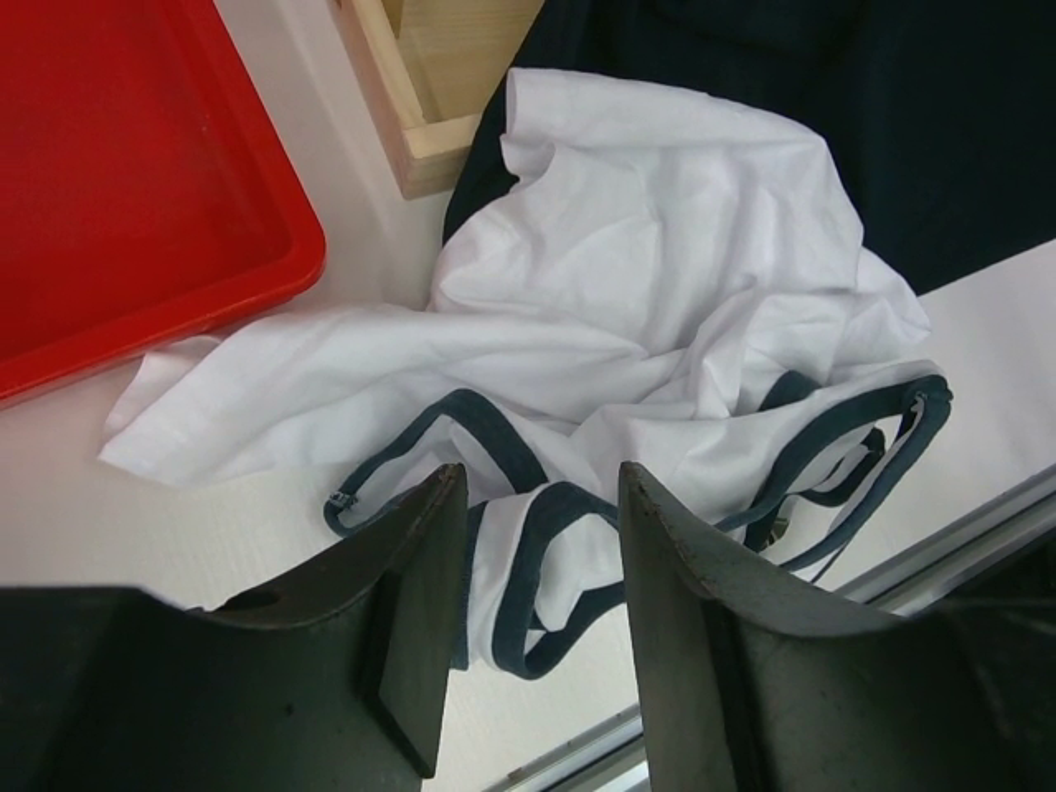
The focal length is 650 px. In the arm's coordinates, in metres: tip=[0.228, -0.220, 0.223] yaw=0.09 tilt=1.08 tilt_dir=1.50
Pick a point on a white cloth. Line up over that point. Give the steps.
White cloth: pixel (672, 259)
Spot straight below the gripper: (433, 503)
Error right in the image ≈ 0.108 m
Error up in the image ≈ 0.121 m
Image right, in the arm's axes = (cos(yaw), sin(yaw)) = (cos(0.09), sin(0.09)) = (0.996, 0.090)
Image up, in the arm's axes = (-sin(yaw), cos(yaw)) = (-0.090, 0.996)
Move = error right * image right + error up * image up = 0.108 * (0.996, 0.090) + 0.121 * (-0.090, 0.996) = (0.097, 0.130) m
Target = tip + move = (0.228, -0.220) + (0.097, 0.130) = (0.325, -0.090) m
Distance to move = sqrt(0.097^2 + 0.130^2) = 0.162 m
Lined up to begin with (within 0.02 m)? 0.162 >= 0.02, so no
